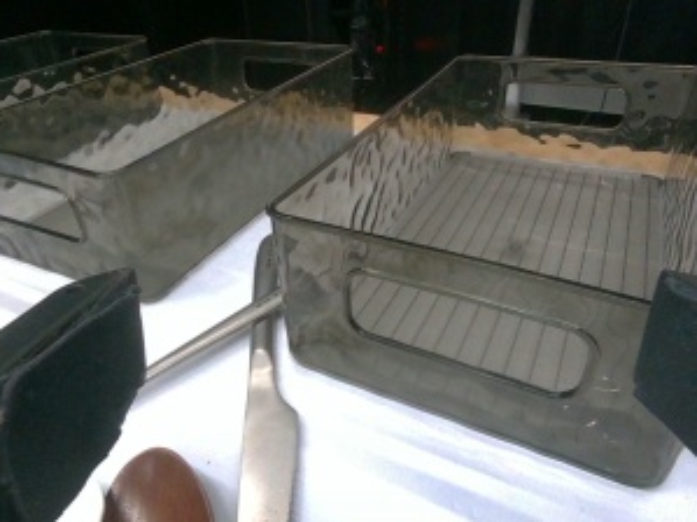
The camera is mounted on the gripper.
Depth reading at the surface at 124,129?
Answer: 40.3cm
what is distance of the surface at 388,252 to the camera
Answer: 16.8cm
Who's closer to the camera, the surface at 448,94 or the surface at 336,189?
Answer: the surface at 336,189
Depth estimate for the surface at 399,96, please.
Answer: 212.3cm
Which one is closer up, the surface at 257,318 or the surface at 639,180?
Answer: the surface at 257,318
